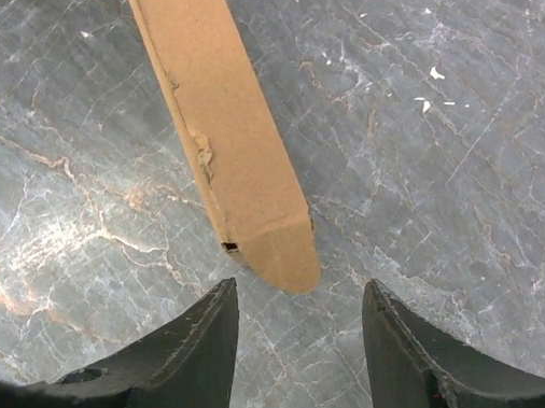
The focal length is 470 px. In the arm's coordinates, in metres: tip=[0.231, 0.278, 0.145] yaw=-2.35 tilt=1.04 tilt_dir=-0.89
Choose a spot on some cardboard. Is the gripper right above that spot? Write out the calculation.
Cardboard: at (248, 185)
Going straight down, the gripper lands at: (296, 289)
Error right in the picture ≈ -0.017 m
Error up in the picture ≈ 0.032 m
Picture right, in the arm's axes = (cos(yaw), sin(yaw)) = (cos(-2.35), sin(-2.35)) = (-0.703, -0.711)
Picture up, in the arm's axes = (-sin(yaw), cos(yaw)) = (0.711, -0.703)
Move = error right × picture right + error up × picture up = -0.017 × (-0.703, -0.711) + 0.032 × (0.711, -0.703) = (0.035, -0.010) m
Goal = tip + move = (0.231, 0.278) + (0.035, -0.010) = (0.266, 0.268) m
Distance to move = √(0.035² + (-0.010)²) = 0.036 m
Lined up (within 0.02 m)? 0.036 ≥ 0.02, so no
